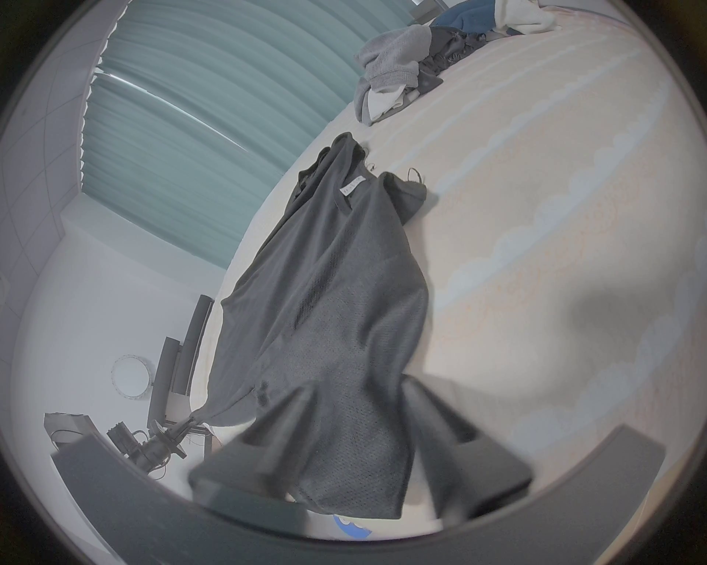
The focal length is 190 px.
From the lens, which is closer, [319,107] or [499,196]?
[499,196]

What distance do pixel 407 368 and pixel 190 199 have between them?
238.4 centimetres

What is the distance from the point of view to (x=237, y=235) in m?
1.980

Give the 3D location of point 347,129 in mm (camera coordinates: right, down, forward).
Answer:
(-16, -434, 448)

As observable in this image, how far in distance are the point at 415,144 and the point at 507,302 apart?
0.632ft

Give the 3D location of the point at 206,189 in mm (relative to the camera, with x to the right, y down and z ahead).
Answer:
(-1440, -916, 1466)

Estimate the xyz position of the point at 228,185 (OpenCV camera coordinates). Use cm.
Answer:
(-117.9, -92.5, 148.5)

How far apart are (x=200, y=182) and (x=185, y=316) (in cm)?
149.8

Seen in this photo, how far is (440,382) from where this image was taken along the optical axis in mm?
80

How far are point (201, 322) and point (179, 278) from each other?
61.9cm

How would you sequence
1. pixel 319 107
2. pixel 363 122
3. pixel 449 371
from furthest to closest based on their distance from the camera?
1. pixel 319 107
2. pixel 363 122
3. pixel 449 371

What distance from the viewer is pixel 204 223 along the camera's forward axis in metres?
1.754

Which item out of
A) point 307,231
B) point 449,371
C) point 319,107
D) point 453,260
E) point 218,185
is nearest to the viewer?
point 449,371

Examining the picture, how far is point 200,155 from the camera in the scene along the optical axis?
3.923ft

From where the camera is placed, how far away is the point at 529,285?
0.217 feet

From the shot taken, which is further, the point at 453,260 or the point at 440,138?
the point at 440,138

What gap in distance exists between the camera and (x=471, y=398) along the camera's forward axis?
0.066m

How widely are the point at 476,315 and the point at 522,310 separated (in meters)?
0.021

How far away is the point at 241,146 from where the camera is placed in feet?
4.039

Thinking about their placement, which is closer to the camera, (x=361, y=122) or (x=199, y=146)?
(x=361, y=122)

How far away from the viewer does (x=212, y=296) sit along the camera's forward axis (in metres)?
2.084

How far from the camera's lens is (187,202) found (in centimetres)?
151.6
